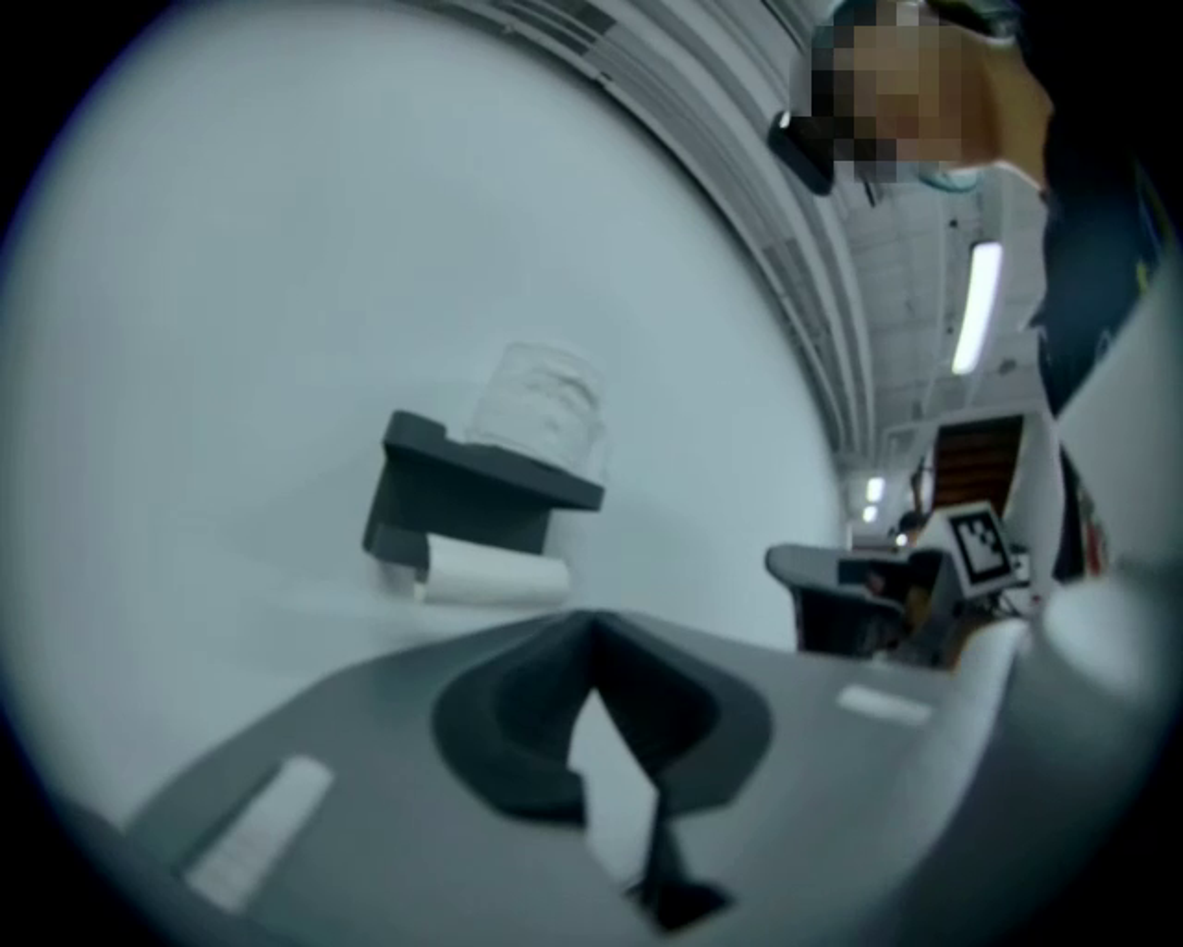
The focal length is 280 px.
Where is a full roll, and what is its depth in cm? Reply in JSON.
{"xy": [538, 405], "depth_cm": 19.4}
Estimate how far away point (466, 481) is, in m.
0.233
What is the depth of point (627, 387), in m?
0.400
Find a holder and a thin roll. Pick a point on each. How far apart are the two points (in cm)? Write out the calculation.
Holder: pixel (483, 498), depth ≈ 24.8 cm
Thin roll: pixel (494, 579), depth ≈ 16.3 cm
Difference across the image ≈ 5.9 cm
Depth difference = 24.8 - 16.3 = 8.5 cm
Straight-line distance = sqrt(difference across the image^2 + depth difference^2) = sqrt(5.9^2 + 8.5^2) = 10.3 cm
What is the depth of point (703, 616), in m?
0.482
